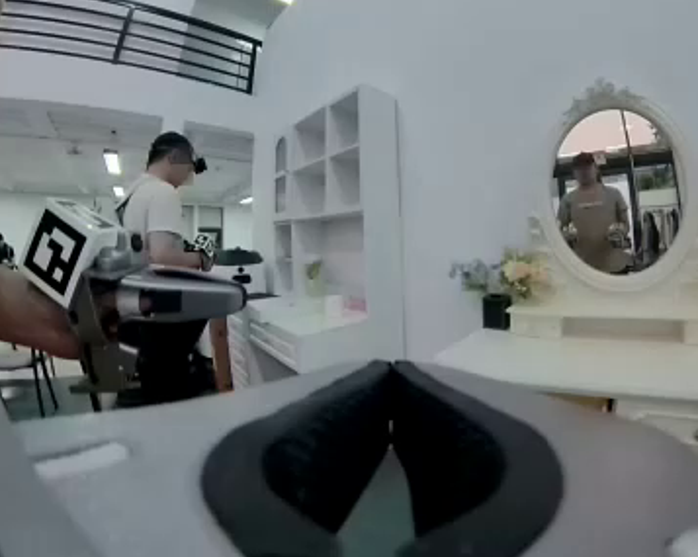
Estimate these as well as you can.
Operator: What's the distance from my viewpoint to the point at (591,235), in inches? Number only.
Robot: 34.0
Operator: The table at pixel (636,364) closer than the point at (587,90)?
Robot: yes
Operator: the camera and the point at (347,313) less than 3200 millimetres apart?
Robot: yes
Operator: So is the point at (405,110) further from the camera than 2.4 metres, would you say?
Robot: no
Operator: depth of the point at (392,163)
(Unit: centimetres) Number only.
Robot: 150.7
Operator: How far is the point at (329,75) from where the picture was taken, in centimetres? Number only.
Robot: 193.1
